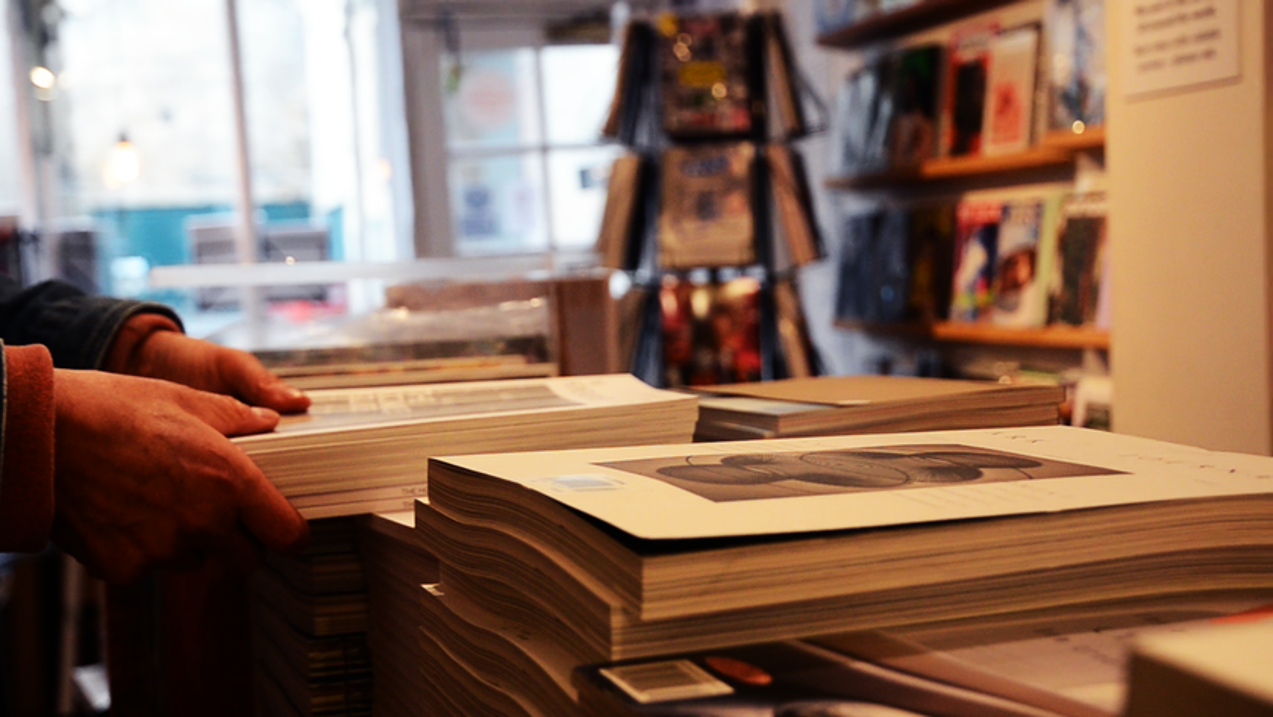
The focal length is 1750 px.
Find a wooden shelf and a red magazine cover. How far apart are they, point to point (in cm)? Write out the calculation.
Wooden shelf: at (988, 334), depth: about 352.8 cm
Red magazine cover: at (967, 90), depth: about 365.5 cm
Offset in the image plane: about 51.2 cm
Depth offset = 365.5 - 352.8 = 12.7 cm
Total distance = sqrt(offset in the image plane^2 + depth offset^2) = sqrt(51.2^2 + 12.7^2) = 52.8 cm
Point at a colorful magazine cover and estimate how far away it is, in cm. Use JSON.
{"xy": [1079, 261], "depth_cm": 328.3}
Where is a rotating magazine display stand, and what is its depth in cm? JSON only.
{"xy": [713, 200], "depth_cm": 421.7}
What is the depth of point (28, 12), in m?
5.483
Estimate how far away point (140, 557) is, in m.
1.787
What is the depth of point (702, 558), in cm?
150.3
